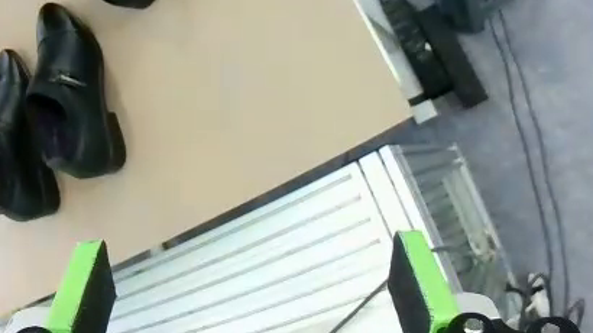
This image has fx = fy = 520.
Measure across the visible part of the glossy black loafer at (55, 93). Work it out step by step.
Physical span ≈ 10.6 cm
Opposite edges: (26, 101), (104, 82)
Apparent span = √((104 - 26)² + (101 - 82)²) = 80 px
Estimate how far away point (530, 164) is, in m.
1.202
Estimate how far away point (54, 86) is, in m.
0.631
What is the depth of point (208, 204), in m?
0.604
